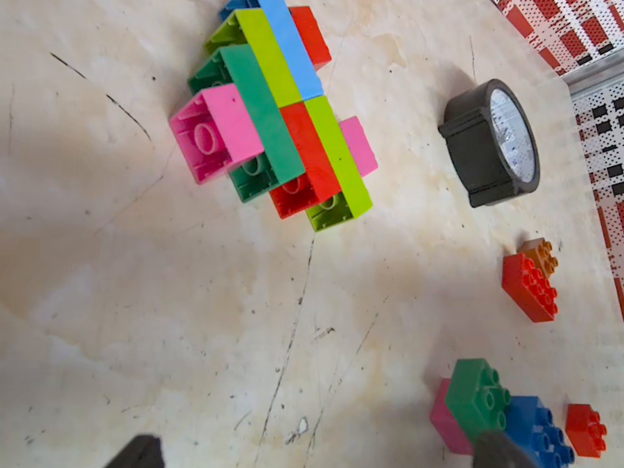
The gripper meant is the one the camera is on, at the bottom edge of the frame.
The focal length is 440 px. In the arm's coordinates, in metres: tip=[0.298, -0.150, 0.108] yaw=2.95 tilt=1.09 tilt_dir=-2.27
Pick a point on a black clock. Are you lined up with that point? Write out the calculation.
Black clock: pixel (492, 144)
Where the gripper would land if lowered straight down: (133, 440)
Gap right in the image ≈ 0.253 m
Gap up in the image ≈ 0.204 m
Image right, in the arm's axes = (cos(yaw), sin(yaw)) = (cos(2.95), sin(2.95)) = (-0.982, 0.190)
Image up, in the arm's axes = (-sin(yaw), cos(yaw)) = (-0.190, -0.982)
Move = gap right × image right + gap up × image up = 0.253 × (-0.982, 0.190) + 0.204 × (-0.190, -0.982) = (-0.287, -0.152) m
Target = tip + move = (0.298, -0.150) + (-0.287, -0.152) = (0.011, -0.302) m
Length of the move = √((-0.287)² + (-0.152)²) = 0.325 m
Lined up (within 0.02 m)? 0.325 ≥ 0.02, so no
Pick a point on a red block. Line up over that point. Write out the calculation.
Red block: pixel (529, 289)
Where the gripper would land if lowered straight down: (133, 440)
Gap right in the image ≈ 0.330 m
Gap up in the image ≈ 0.104 m
Image right, in the arm's axes = (cos(yaw), sin(yaw)) = (cos(2.95), sin(2.95)) = (-0.982, 0.190)
Image up, in the arm's axes = (-sin(yaw), cos(yaw)) = (-0.190, -0.982)
Move = gap right × image right + gap up × image up = 0.330 × (-0.982, 0.190) + 0.104 × (-0.190, -0.982) = (-0.344, -0.039) m
Target = tip + move = (0.298, -0.150) + (-0.344, -0.039) = (-0.046, -0.189) m
Length of the move = √((-0.344)² + (-0.039)²) = 0.346 m
Lined up before moving (within 0.02 m)? 0.346 ≥ 0.02, so no
